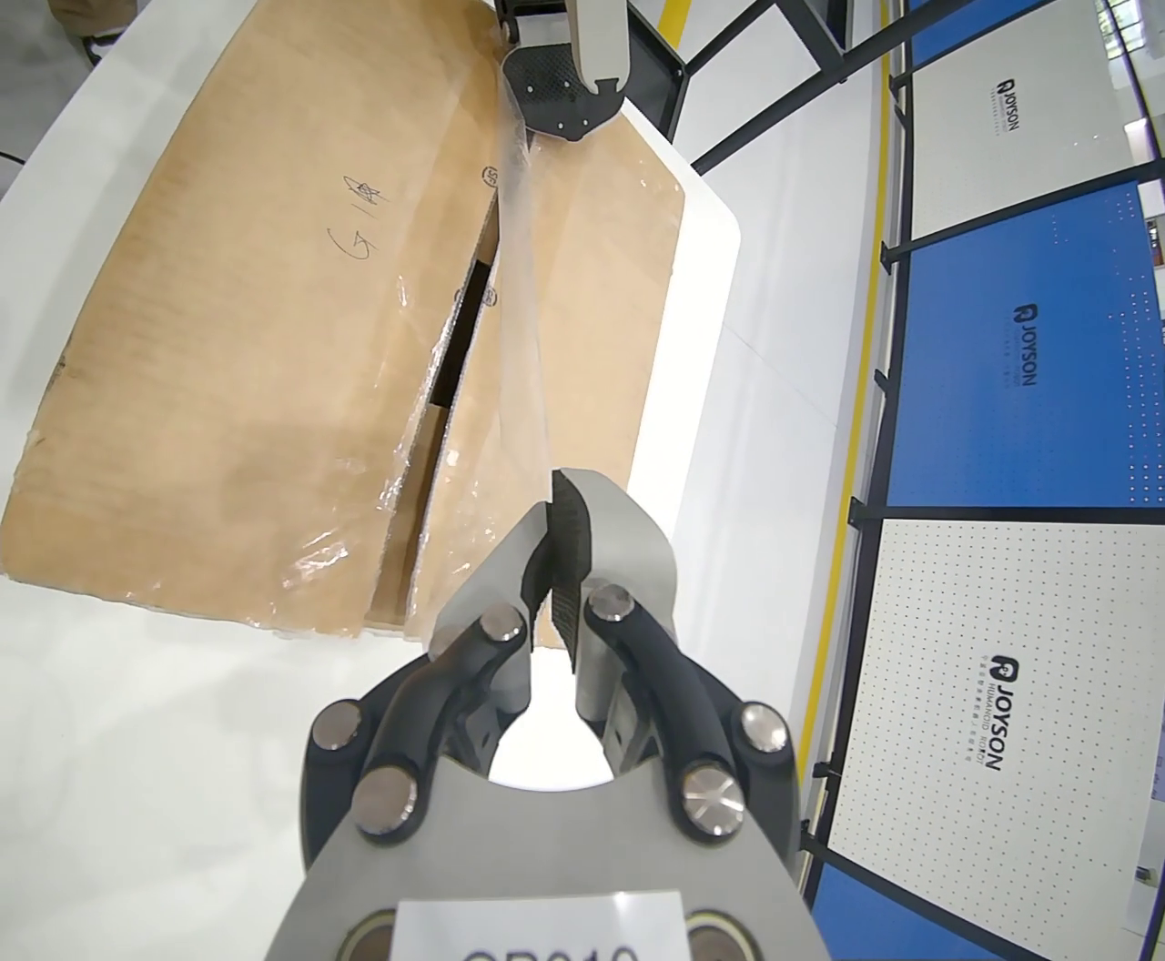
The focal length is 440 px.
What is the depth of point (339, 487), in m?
0.165
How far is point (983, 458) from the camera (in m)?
1.730
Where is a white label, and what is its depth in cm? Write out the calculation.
Location: (616, 925)
Edge pixels: (394, 926), (684, 926)
Size in pixels = 684 - 394 = 290 px
True size: about 3.4 cm
Depth = focal length * true size / size in pixels = 440 * 3.4 / 290 = 5.2 cm
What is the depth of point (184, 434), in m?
0.146
